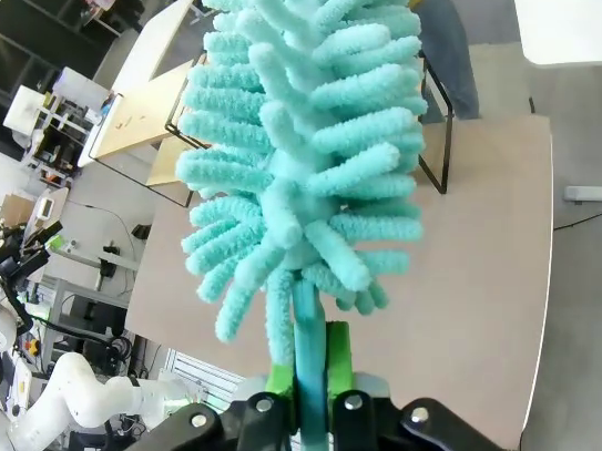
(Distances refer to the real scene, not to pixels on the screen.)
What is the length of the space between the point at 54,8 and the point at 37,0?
1.166 feet

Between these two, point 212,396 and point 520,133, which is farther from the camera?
point 212,396

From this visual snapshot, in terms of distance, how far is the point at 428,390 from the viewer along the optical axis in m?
0.61

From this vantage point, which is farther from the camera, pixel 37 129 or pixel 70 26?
pixel 70 26

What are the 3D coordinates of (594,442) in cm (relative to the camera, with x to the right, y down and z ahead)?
(99.2, 72.3, 93.9)

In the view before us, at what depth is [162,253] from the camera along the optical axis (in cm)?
122.6

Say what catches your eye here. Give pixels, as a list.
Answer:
- fluffy teal chenille duster (297, 133)

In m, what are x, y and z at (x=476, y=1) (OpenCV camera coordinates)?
(0.983, -1.282, 1.875)

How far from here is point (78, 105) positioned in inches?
176.94

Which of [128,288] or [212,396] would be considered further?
[128,288]

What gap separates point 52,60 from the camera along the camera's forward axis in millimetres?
5115

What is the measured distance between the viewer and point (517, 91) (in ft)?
5.23

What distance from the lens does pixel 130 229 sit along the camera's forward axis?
3252 millimetres

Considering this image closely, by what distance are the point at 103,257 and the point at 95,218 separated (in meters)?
1.43

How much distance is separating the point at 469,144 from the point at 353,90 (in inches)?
28.13

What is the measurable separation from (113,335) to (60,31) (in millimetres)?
5304

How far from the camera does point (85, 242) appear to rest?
12.473ft

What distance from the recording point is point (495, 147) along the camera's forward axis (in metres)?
0.69
